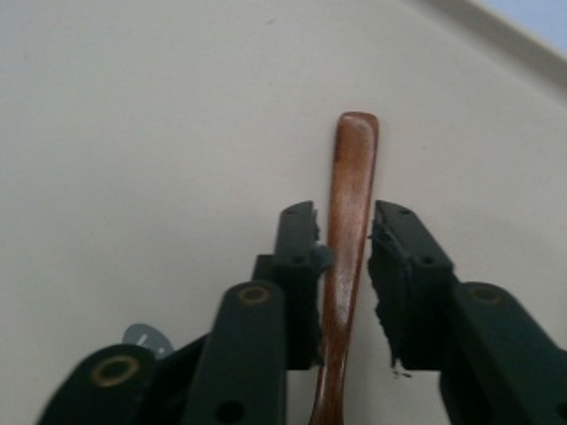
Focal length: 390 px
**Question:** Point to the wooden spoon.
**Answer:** [349, 190]

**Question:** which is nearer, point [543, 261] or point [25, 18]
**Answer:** Between point [543, 261] and point [25, 18], the one more in the foreground is point [543, 261].

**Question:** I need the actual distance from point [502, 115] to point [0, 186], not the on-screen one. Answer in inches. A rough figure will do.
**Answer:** The actual distance between point [502, 115] and point [0, 186] is close to 8 inches.

